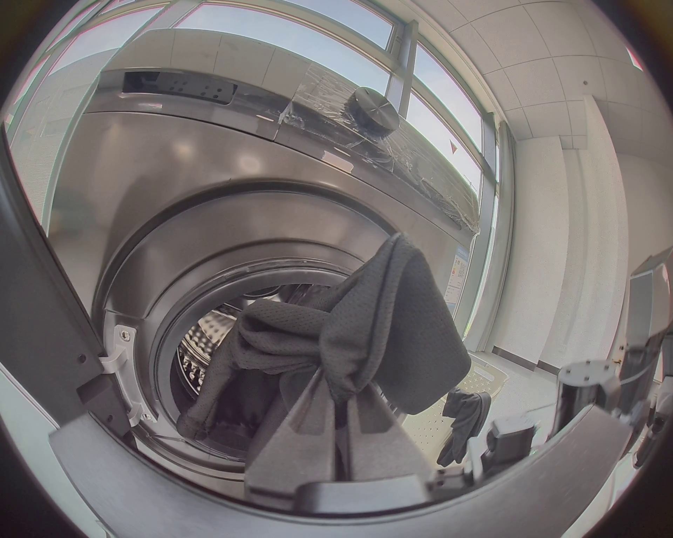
(1) How far from the camera would you say pixel [294, 243] is in centimeters? Answer in JSON.
Solution: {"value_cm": 16.3}
(2) Depth check: which is nearer the camera, pixel [441, 157] or pixel [482, 327]? Answer in JSON.
Solution: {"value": "pixel [441, 157]"}
(3) How far is pixel [320, 131] from pixel [323, 192] in centimeters? Answer in JSON.
Solution: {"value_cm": 5.6}
(4) Find the real distance, not the image one, between pixel [441, 157] and pixel [294, 243]. [centimeters] Answer in JSON.
Solution: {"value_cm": 26.0}
(5) Could you estimate how far pixel [323, 192] is from the camera in centimeters? Answer in JSON.
Solution: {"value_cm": 15.7}
(6) Find the depth of pixel [445, 264]. [centimeters] Answer in JSON.
Solution: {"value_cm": 26.5}
